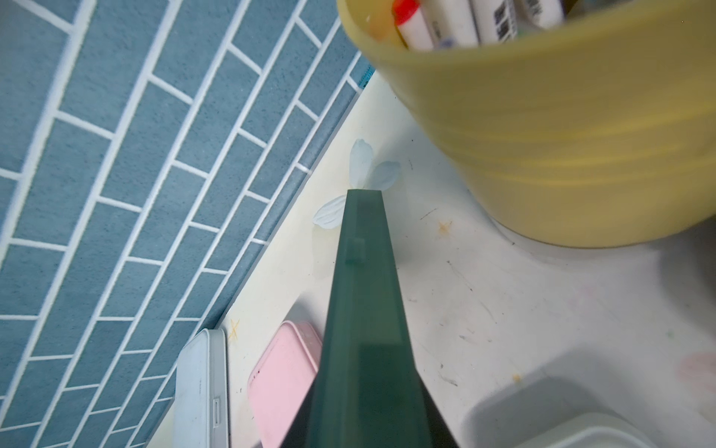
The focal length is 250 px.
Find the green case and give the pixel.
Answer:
(364, 302)

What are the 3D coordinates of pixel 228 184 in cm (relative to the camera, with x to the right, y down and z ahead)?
(-16.2, -5.4, 30.8)

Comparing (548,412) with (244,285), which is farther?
(244,285)

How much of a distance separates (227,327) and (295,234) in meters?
0.176

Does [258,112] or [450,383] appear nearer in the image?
[450,383]

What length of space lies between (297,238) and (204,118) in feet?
0.504

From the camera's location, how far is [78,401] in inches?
14.56

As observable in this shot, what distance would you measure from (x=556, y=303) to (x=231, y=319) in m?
0.386

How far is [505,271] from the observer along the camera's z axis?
168mm

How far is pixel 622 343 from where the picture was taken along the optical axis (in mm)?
128

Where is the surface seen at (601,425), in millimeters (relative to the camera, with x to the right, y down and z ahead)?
(115, 86, 119)

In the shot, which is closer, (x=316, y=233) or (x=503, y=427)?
(x=503, y=427)

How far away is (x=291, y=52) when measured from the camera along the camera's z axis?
26.3 centimetres

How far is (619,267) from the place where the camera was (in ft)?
0.444

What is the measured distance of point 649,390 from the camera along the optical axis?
11.8 centimetres

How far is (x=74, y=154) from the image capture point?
224 millimetres

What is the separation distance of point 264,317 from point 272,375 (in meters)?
0.096

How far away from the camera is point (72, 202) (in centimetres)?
24.4
